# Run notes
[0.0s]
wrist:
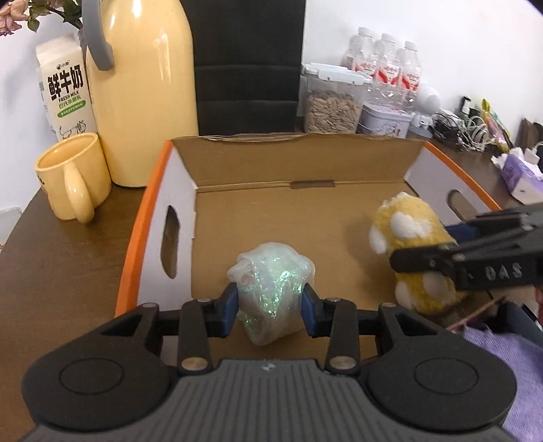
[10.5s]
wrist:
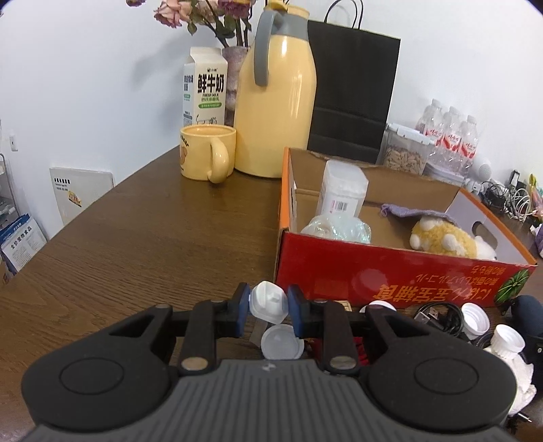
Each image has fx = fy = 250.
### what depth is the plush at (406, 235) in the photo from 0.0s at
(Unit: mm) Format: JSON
{"estimate_mm": 173}

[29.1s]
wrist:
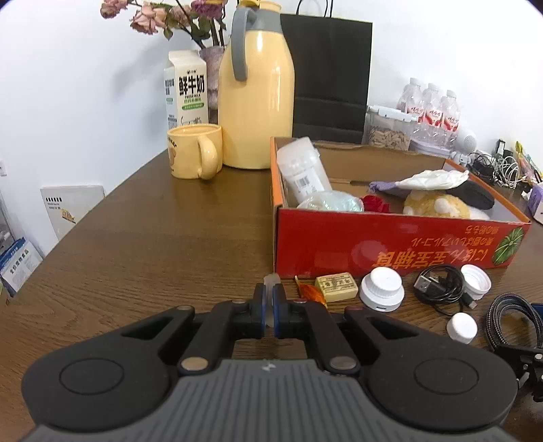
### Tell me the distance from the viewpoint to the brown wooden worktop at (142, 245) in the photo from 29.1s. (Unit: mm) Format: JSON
{"estimate_mm": 255}

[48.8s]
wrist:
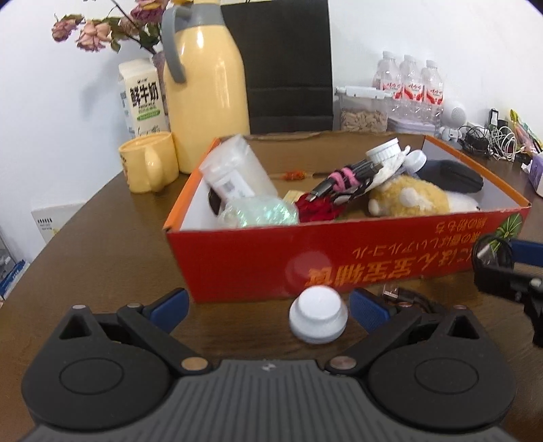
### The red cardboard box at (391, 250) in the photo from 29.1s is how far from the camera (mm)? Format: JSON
{"estimate_mm": 199}

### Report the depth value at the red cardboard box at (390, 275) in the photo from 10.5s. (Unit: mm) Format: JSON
{"estimate_mm": 185}

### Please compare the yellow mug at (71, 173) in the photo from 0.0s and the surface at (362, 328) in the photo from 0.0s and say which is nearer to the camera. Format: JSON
{"estimate": "surface at (362, 328) in the photo from 0.0s"}

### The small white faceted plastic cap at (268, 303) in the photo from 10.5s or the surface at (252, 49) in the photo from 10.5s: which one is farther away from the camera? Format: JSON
{"estimate": "surface at (252, 49) in the photo from 10.5s"}

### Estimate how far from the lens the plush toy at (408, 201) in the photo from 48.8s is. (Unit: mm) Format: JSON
{"estimate_mm": 200}

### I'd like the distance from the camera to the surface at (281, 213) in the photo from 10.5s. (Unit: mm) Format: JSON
{"estimate_mm": 192}

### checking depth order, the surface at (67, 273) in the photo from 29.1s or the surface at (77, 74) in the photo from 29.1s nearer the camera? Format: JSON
{"estimate": "surface at (67, 273) in the photo from 29.1s"}

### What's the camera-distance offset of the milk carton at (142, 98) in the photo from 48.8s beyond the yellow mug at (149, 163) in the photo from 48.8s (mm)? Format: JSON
{"estimate_mm": 92}

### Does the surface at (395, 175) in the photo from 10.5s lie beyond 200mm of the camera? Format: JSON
{"estimate": true}

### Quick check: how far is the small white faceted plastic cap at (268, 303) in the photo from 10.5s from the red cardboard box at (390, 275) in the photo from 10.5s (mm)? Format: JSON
{"estimate_mm": 112}

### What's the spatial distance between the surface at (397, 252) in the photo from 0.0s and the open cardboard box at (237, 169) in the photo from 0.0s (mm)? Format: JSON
{"estimate_mm": 181}

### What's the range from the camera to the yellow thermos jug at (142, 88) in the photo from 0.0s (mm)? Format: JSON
{"estimate_mm": 218}

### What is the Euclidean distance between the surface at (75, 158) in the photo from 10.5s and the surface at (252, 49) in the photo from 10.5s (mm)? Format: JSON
{"estimate_mm": 850}

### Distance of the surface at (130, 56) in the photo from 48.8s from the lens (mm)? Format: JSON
{"estimate_mm": 491}

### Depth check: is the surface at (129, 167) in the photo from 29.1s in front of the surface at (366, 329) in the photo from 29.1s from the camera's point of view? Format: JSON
{"estimate": false}

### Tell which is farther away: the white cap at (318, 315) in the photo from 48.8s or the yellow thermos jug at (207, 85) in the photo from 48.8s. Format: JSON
{"estimate": "yellow thermos jug"}

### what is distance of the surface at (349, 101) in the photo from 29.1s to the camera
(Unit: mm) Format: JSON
{"estimate_mm": 491}

